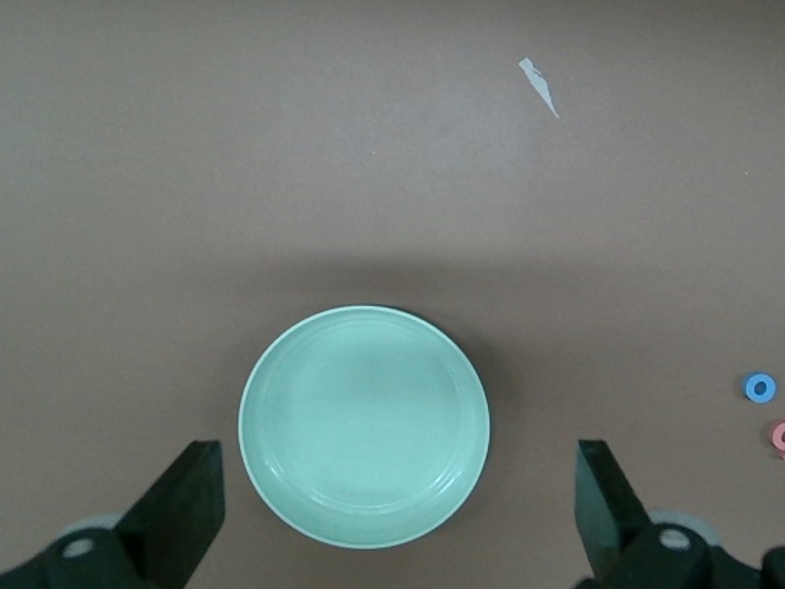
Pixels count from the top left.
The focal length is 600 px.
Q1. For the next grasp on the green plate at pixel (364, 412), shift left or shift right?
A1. left

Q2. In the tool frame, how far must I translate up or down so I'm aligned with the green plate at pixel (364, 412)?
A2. down 11.8 cm

